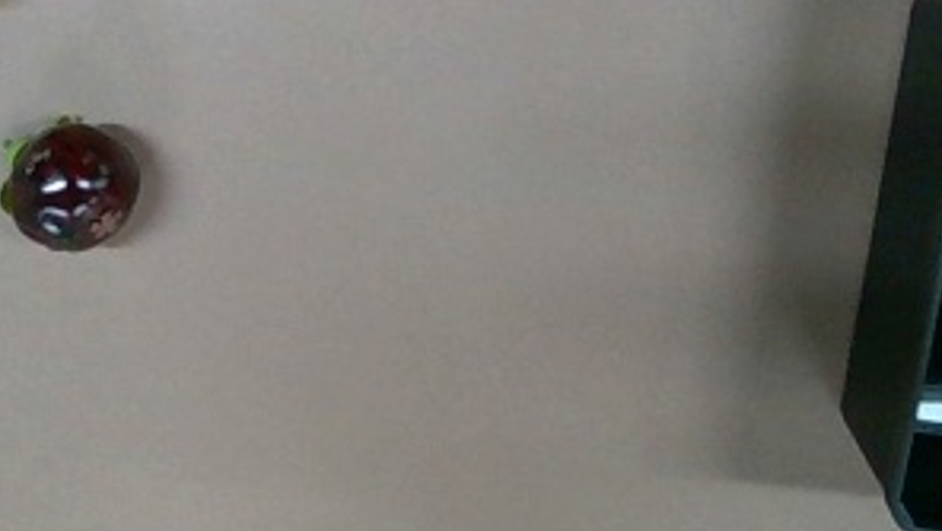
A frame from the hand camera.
Question: With columns numbered from the left edge, is the column shift that would bring the dark fruit at 71,186 to the centre negative or positive?
Answer: positive

Question: To reach the dark fruit at 71,186 from the image centre, should the gripper move towards or away from the image's right edge?
Answer: away from

